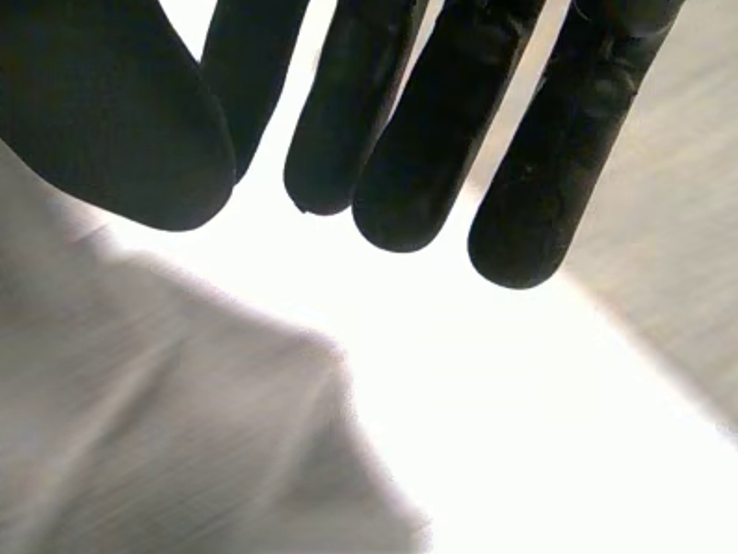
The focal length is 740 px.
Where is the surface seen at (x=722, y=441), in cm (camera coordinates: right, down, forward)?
(25.7, 12.0, 56.4)

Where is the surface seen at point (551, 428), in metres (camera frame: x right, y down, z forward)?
(0.117, 0.098, 0.490)

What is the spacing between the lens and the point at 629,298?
2.090ft

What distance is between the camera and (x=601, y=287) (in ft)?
2.147

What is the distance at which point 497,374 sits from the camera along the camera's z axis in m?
0.514

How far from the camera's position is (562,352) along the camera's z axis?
1.880 feet

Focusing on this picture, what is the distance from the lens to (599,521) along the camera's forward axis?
17.21 inches

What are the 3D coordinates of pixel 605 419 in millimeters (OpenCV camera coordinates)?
(161, 98, 525)

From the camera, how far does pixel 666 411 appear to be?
566 mm

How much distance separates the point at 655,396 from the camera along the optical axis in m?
0.577

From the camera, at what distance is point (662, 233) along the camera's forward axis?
61.9cm

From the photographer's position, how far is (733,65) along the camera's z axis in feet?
1.921
